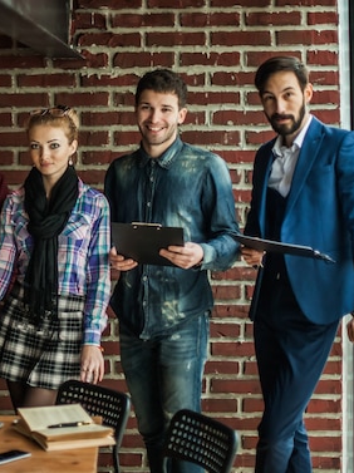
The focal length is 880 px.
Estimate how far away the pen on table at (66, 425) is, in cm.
245.7
